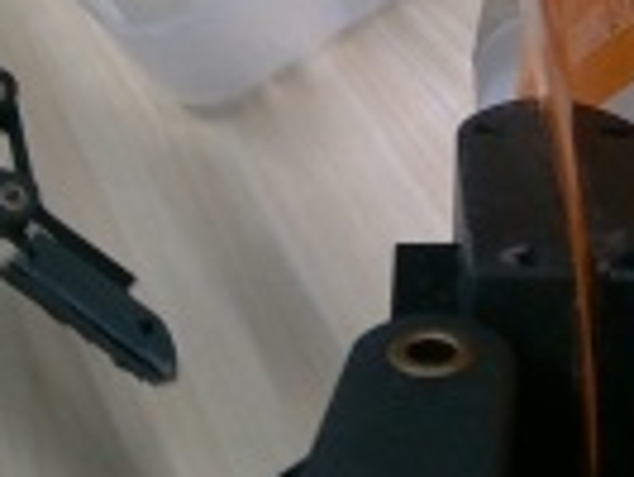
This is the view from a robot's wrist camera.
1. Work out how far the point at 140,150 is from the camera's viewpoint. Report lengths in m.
about 0.332m
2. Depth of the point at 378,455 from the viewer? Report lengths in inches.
about 2.5in
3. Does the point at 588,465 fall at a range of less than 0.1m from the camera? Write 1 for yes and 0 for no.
1
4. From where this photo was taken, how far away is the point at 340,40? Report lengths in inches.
about 13.1in
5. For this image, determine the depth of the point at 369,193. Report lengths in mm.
about 302mm
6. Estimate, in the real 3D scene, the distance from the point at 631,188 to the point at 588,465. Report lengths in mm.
about 25mm
